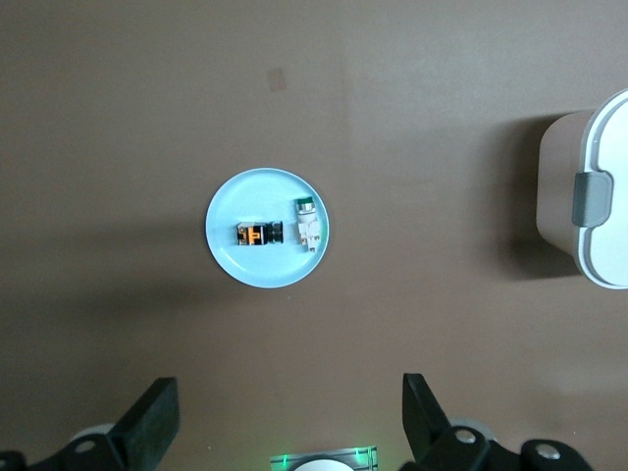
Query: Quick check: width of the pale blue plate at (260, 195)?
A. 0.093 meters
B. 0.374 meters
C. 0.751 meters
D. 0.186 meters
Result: D
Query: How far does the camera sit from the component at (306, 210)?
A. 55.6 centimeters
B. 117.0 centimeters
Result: A
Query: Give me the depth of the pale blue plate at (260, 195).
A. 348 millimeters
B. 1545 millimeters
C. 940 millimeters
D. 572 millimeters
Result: D
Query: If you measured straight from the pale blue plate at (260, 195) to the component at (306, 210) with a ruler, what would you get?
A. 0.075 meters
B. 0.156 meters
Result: A
